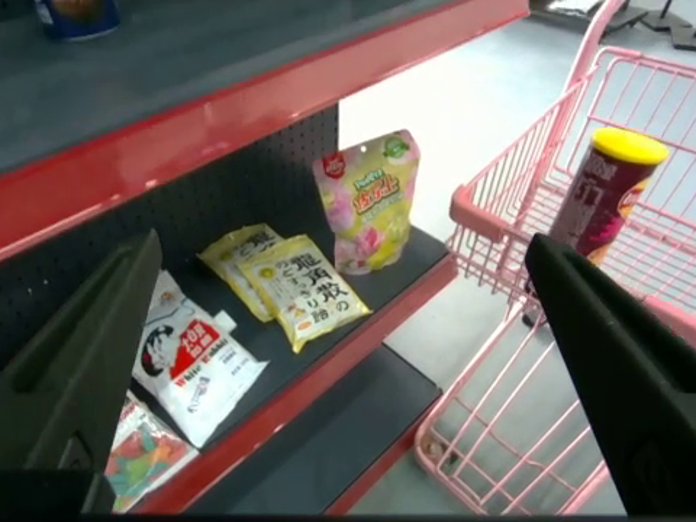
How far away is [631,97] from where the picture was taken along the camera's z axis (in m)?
2.541

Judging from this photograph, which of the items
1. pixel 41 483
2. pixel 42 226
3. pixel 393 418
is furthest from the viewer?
pixel 393 418

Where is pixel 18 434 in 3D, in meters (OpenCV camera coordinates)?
(-0.049, 0.026, 0.066)

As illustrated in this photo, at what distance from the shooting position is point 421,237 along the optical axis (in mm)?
811

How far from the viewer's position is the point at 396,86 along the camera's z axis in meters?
2.495

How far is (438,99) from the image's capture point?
2389mm

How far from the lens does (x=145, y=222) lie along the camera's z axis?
26.00 inches

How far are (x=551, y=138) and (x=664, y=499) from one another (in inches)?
30.38

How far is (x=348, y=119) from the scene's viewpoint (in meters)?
2.205

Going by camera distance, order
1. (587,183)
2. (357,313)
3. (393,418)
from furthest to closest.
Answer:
1. (393,418)
2. (357,313)
3. (587,183)

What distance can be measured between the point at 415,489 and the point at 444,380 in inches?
11.31

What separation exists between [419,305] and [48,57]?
578 mm

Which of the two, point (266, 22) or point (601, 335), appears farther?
point (266, 22)

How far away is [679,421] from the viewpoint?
0.255ft

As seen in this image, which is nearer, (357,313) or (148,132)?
(148,132)

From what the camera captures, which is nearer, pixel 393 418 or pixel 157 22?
pixel 157 22

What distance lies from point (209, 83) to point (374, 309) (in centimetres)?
45.3

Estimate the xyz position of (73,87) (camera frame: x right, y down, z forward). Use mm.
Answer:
(-191, -120, 314)

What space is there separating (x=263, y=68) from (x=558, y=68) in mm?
2845

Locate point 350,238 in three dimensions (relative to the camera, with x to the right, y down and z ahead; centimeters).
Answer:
(0.2, -3.1, 70.3)

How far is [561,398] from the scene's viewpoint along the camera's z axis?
44.77 inches

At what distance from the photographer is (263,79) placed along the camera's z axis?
0.325 meters

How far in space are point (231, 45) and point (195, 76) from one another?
59mm
